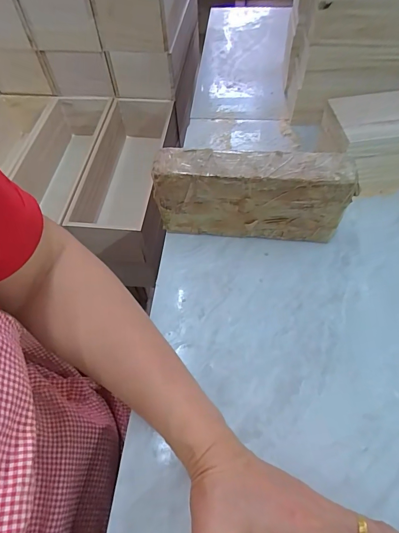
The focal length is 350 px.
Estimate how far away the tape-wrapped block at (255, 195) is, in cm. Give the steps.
Edge pixels: (152, 184), (358, 195)
Actual size ~ 23.7 cm
Size in pixels = sqrt((358 - 152)**2 + (195 - 184)**2) = 206 px
Depth = focal length * actual size / size in pixels = 350 * 23.7 / 206 = 40.3 cm
